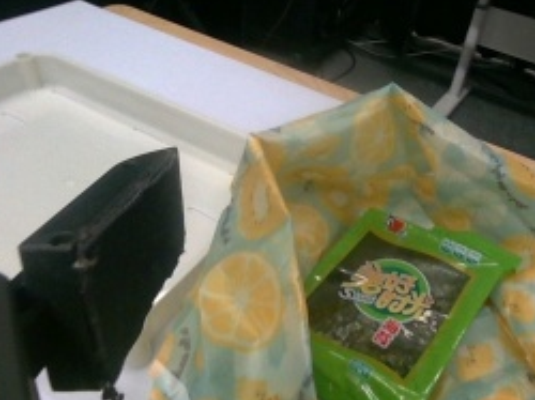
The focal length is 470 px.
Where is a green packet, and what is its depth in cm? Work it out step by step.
Pixel: (403, 279)
Endpoints: (318, 264), (452, 352)
Size in pixels = sqrt((452 - 318)^2 + (352 - 264)^2) = 160 px
Real size: about 10.0 cm
Distance = focal length * real size / size in pixels = 470 * 10.0 / 160 = 29.4 cm
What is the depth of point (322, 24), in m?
1.880
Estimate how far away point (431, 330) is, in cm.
27.7
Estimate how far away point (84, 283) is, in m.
0.060
